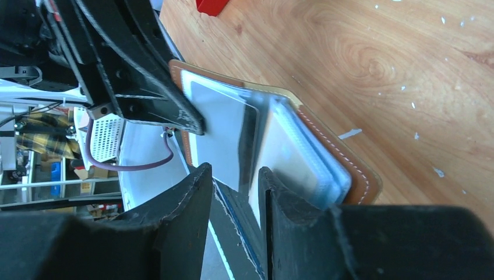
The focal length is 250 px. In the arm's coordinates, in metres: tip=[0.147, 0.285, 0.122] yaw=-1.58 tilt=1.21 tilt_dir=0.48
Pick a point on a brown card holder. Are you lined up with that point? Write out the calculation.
Brown card holder: at (366, 186)
Going straight down, the gripper lands at: (335, 166)
Offset right in the picture ≈ 0.070 m
Offset up in the picture ≈ -0.006 m
Picture right, in the arm's axes = (cos(yaw), sin(yaw)) = (cos(-1.58), sin(-1.58)) = (-0.009, -1.000)
Picture up, in the arm's axes = (-sin(yaw), cos(yaw)) = (1.000, -0.009)
Move = offset right × picture right + offset up × picture up = 0.070 × (-0.009, -1.000) + (-0.006) × (1.000, -0.009) = (-0.007, -0.070) m
New position = tip + move = (0.147, 0.285) + (-0.007, -0.070) = (0.140, 0.215) m
Distance to move = √((-0.007)² + (-0.070)²) = 0.070 m
Lined up (within 0.02 m)? 0.070 ≥ 0.02, so no
